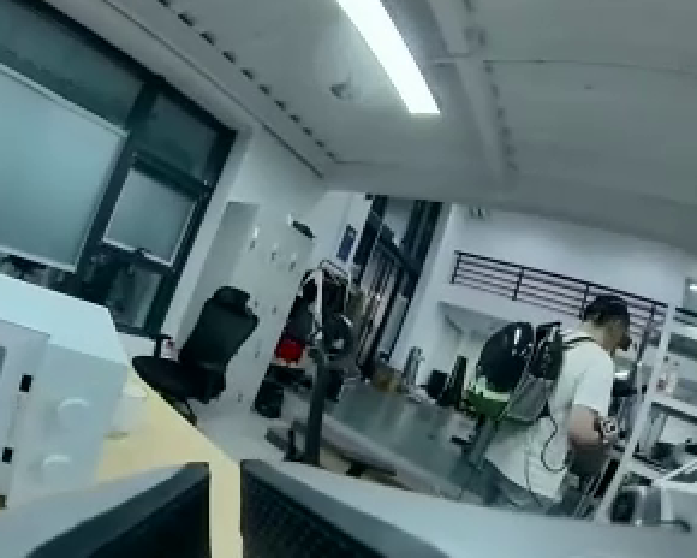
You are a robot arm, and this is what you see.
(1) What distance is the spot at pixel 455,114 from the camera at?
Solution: around 2.71 m
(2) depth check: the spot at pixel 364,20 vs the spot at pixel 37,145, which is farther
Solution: the spot at pixel 37,145
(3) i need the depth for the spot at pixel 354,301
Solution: around 4.61 m
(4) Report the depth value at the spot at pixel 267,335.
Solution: around 3.27 m
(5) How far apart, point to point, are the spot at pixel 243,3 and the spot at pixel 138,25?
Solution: around 0.80 m
